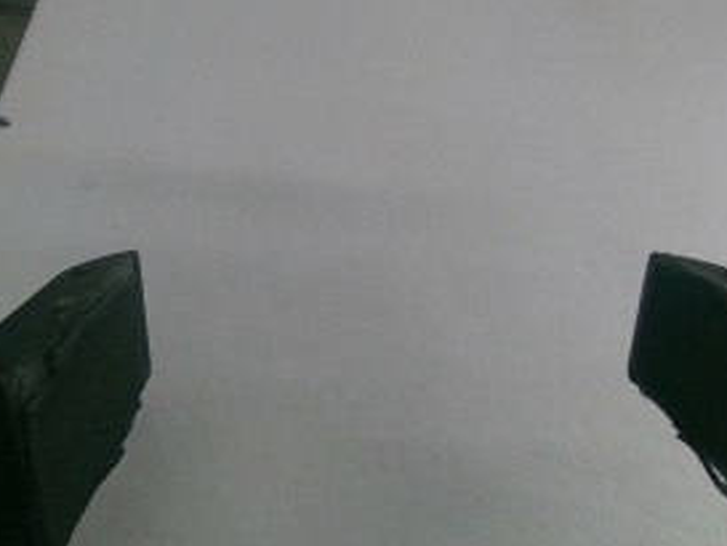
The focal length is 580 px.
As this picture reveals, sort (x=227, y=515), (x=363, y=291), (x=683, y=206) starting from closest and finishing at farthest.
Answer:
(x=227, y=515) → (x=363, y=291) → (x=683, y=206)

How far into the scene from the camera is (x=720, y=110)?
23.2 centimetres

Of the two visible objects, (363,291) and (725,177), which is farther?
(725,177)

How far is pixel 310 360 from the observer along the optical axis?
0.13 metres

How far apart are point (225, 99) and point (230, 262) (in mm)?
61

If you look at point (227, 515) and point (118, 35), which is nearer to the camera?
point (227, 515)

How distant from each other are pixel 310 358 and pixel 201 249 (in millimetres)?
39

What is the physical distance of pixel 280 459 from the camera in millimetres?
119

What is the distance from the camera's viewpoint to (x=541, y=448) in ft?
0.44

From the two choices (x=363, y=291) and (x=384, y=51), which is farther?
(x=384, y=51)

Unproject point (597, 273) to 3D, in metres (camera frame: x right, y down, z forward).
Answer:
(0.067, 0.000, 0.169)

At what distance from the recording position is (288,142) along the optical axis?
0.17m

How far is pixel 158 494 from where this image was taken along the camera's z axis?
0.360 feet

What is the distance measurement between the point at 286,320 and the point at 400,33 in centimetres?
13.1

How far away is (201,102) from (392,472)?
0.12 metres

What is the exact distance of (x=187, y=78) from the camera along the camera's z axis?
0.577ft

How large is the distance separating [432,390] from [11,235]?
0.350 feet

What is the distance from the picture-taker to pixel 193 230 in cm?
14.5

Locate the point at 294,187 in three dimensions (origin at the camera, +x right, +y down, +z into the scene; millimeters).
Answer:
(-20, -24, 161)

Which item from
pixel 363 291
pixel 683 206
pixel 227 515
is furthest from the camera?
pixel 683 206

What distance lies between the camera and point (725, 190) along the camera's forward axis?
8.03 inches

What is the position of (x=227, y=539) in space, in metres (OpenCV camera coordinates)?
(-0.026, 0.051, 0.108)

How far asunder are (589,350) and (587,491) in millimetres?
37
